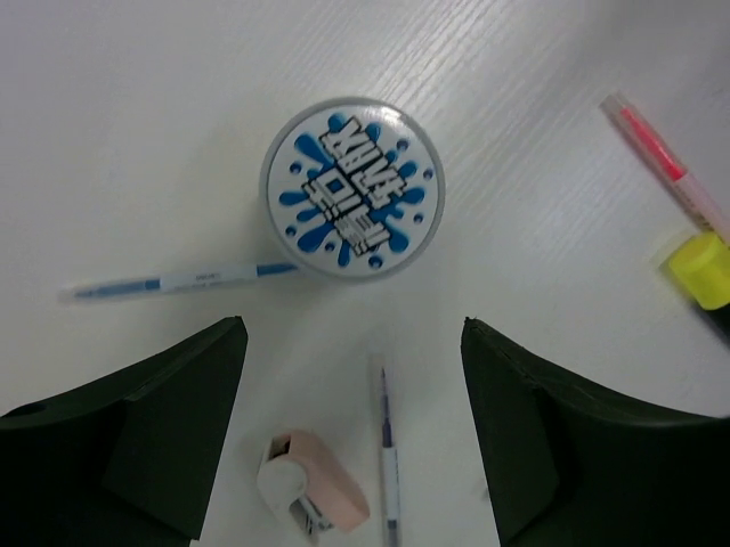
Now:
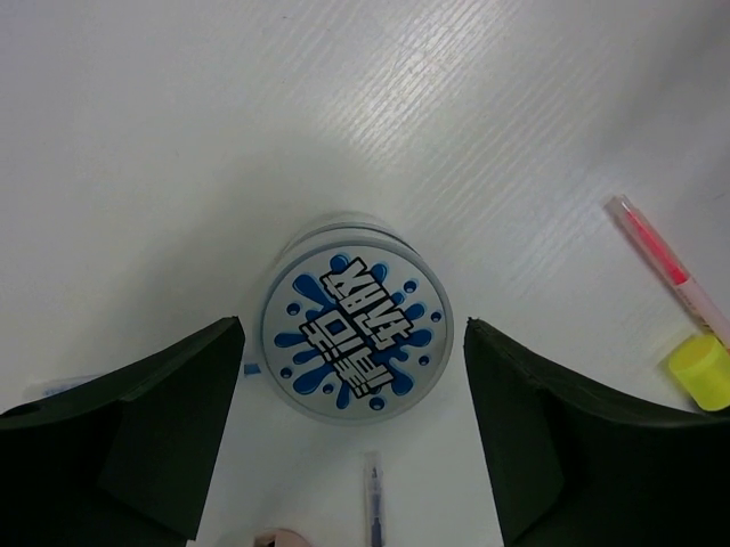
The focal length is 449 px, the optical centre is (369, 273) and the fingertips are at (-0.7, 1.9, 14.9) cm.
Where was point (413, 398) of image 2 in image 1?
[410, 256]
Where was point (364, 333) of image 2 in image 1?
[361, 191]
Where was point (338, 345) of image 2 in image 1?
[337, 204]
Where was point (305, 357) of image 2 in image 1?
[307, 215]
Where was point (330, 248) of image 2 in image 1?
[327, 109]
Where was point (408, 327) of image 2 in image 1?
[402, 185]
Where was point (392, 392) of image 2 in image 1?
[390, 250]
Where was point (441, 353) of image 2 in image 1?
[434, 212]
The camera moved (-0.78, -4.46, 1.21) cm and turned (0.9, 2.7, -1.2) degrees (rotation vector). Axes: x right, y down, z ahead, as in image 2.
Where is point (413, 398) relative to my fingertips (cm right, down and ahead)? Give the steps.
Match in image 1: (410, 256)
Lens distortion: small
Without the rotation = (410, 256) rotated by (-0.9, -2.7, 1.2) degrees = (389, 264)
Shift in y = 264 - 398 = -134 px
Pixels from centre = 264 - 273 = -9 px
Depth = (focal length * move down - pixels from centre * move ahead) / shift = (449 * (-4.46) - (-9) * 1.21) / (-134) = (-2002.54 - (-10.89)) / (-134) = -1991.65 / (-134) = 14.9 cm
Right of the camera = (x - centre x) * depth / focal length = (413 - 369) * 14.9 / 449 = 1.5 cm
Down from the camera = (y - centre y) * depth / focal length = (398 - 273) * 14.9 / 449 = 4.1 cm
From the fingertips = (right, down, depth) - fingertips = (1.5, 4.1, 14.9) - (-0.7, 1.9, 14.9) = (2.2, 2.2, 0.0) cm
Between the fingers? maybe
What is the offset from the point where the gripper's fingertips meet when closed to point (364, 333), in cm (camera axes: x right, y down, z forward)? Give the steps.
Match in image 1: (361, 191)
Lens distortion: small
Without the rotation = (361, 191) rotated by (-0.9, -2.7, 1.2) degrees = (341, 198)
Shift in y = 198 - 333 = -135 px
Pixels from centre = 198 - 273 = -75 px
Depth = (focal length * move down - pixels from centre * move ahead) / shift = (449 * (-4.46) - (-75) * 1.21) / (-135) = (-2002.54 - (-90.75)) / (-135) = -1911.79 / (-135) = 14.2 cm
Right of the camera = (x - centre x) * depth / focal length = (364 - 369) * 14.2 / 449 = -0.2 cm
Down from the camera = (y - centre y) * depth / focal length = (333 - 273) * 14.2 / 449 = 1.9 cm
From the fingertips = (right, down, depth) - fingertips = (-0.2, 1.9, 14.2) - (-0.7, 1.9, 14.9) = (0.5, 0.0, -0.7) cm
Between the fingers? yes
